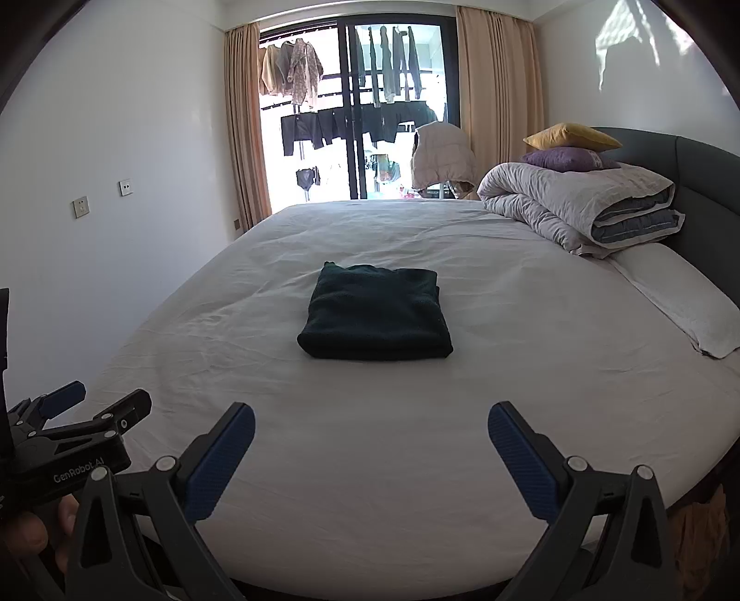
What's the depth to the yellow cushion (millimetres)? Reply in plain English. -> Around 843 millimeters.
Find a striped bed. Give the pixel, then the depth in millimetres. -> This image doesn't seem to have a striped bed in it.
Does the purple cushion or point (505, 140) sit farther from the camera? Reply in plain English. -> It would be point (505, 140).
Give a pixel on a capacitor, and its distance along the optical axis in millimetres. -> I'd need a view that shows the capacitor, and this one doesn't.
Locate a bed and estimate the distance from the camera (millimetres). -> (370, 438), 325 millimeters
